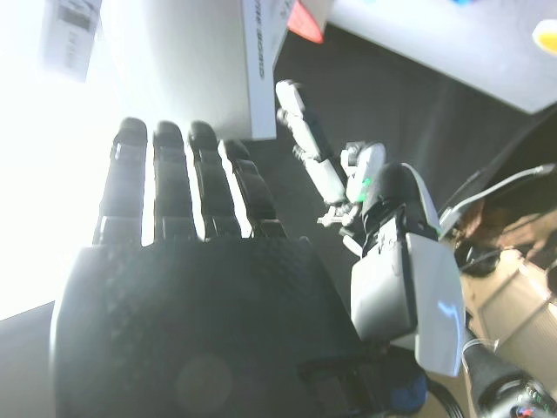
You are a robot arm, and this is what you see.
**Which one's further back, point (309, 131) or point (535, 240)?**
Point (535, 240) is the more distant one.

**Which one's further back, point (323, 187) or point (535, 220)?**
Point (535, 220) is the more distant one.

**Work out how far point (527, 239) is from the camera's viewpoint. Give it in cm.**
87.9 cm.

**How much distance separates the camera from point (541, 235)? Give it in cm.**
Point (541, 235) sits about 87.9 cm away.

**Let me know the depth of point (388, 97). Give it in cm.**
80.0 cm.

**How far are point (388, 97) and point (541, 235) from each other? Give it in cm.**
Somewhere around 69.8 cm.

